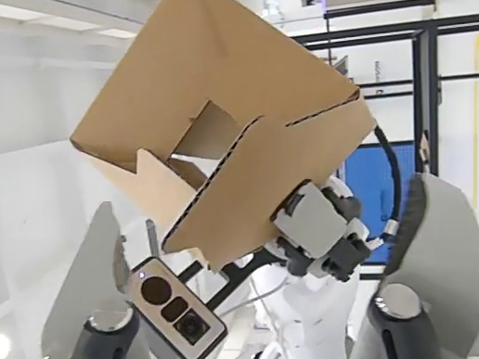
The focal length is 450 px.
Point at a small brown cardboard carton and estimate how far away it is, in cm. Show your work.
Position in the image: (210, 81)
Endpoints: (158, 223), (285, 36)
Apparent size = sqrt((285 - 158)^2 + (223 - 36)^2) = 226 px
Real size ≈ 8.5 cm
Depth = focal length * real size / apparent size = 450 * 8.5 / 226 = 16.9 cm
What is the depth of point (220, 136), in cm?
17.1
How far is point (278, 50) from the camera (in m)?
0.162
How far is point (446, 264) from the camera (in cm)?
9.7
